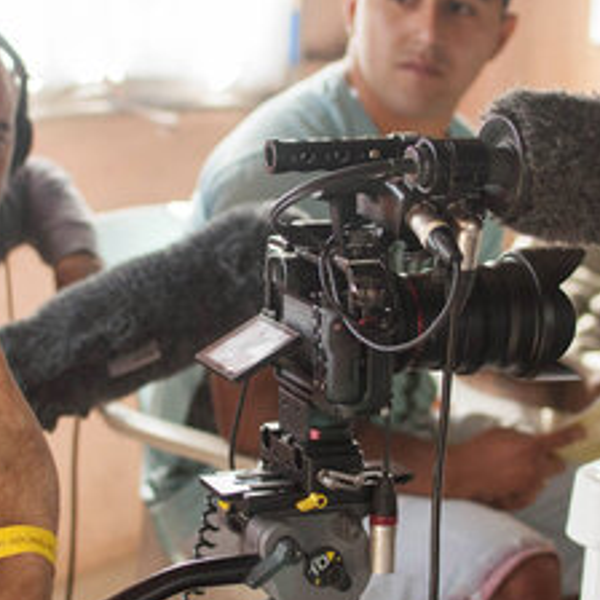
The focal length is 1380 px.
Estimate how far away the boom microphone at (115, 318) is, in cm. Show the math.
Edges: (4, 355), (266, 235)
Real size across the line of sight: about 30.2 cm
Apparent size = sqrt((266 - 4)^2 + (355 - 235)^2) = 288 px
Depth = focal length * real size / apparent size = 1380 * 30.2 / 288 = 144.7 cm
